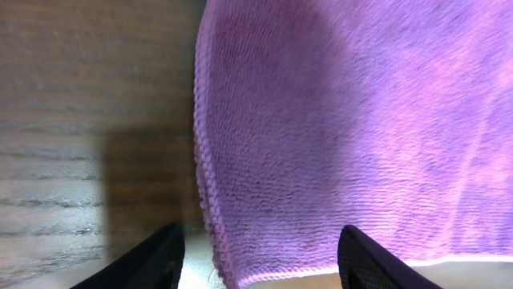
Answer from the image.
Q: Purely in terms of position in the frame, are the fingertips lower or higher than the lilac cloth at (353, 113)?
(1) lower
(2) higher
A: 1
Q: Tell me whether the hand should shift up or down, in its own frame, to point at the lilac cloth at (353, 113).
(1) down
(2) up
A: 2
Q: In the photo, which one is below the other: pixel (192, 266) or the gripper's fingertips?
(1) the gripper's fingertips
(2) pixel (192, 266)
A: 2
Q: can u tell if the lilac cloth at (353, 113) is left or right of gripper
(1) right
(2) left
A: 1
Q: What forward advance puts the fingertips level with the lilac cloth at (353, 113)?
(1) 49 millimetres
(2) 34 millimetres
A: 2
